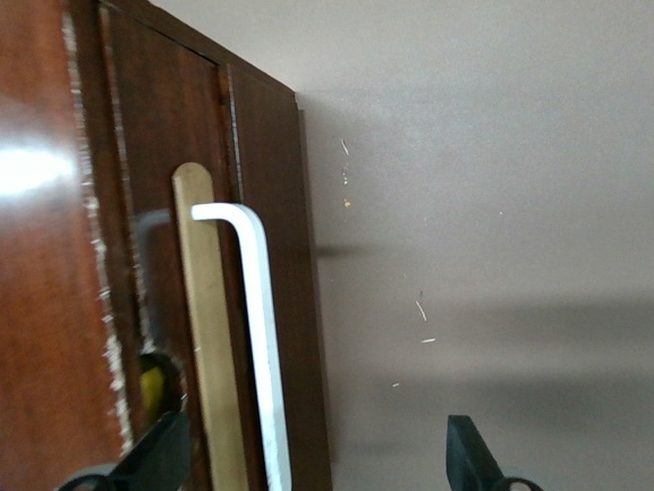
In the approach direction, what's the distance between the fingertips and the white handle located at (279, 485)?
0.042 m
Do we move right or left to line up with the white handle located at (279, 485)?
left
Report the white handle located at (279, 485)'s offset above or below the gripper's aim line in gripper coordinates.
0.051 m down
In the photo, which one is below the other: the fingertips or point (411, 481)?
point (411, 481)
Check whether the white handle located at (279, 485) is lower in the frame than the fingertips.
yes
